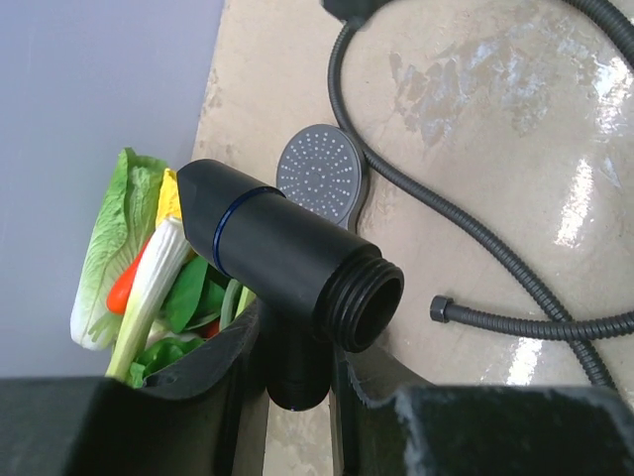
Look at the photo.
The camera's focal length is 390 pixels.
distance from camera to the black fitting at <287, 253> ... 8cm.
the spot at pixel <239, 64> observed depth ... 59cm.
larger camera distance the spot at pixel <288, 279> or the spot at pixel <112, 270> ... The spot at pixel <112, 270>.
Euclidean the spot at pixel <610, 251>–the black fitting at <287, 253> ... 28cm.
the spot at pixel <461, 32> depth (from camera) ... 35cm.
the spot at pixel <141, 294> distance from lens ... 43cm.
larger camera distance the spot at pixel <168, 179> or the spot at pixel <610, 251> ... The spot at pixel <168, 179>.
